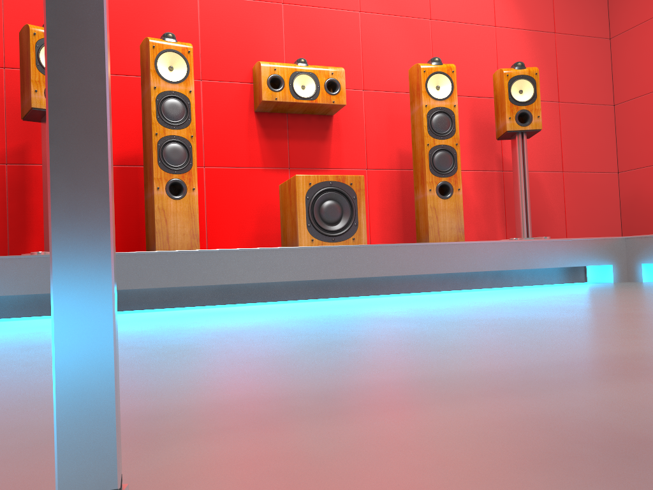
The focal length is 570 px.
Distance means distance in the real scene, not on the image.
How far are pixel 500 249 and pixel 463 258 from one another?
8.6 inches

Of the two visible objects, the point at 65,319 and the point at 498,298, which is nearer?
the point at 65,319

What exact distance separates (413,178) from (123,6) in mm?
1884

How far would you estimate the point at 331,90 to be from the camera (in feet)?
11.4

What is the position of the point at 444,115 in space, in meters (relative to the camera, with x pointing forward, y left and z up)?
(3.11, -0.65, 0.71)

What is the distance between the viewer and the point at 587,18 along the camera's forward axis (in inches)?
163

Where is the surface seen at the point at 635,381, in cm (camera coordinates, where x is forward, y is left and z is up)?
(73, -40, -18)

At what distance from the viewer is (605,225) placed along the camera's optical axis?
4.10 metres

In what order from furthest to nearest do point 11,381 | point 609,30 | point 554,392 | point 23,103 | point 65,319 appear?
point 609,30, point 23,103, point 11,381, point 554,392, point 65,319

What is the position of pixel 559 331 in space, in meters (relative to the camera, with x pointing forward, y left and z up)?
(1.23, -0.51, -0.19)

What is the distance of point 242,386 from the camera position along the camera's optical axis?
0.80 m

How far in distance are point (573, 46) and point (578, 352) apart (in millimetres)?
3775

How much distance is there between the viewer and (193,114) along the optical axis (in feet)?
8.81

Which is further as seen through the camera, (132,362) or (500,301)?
(500,301)

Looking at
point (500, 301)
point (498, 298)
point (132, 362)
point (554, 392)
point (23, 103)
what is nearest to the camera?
point (554, 392)

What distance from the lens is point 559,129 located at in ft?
13.2

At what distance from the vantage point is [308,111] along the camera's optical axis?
3.38 m

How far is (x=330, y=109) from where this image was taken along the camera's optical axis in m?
3.34

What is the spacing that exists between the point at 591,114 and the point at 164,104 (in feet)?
10.1

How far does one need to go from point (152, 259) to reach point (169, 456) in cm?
194

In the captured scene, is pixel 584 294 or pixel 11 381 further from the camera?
pixel 584 294

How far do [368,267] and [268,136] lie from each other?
1154 millimetres

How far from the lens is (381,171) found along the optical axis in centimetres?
356
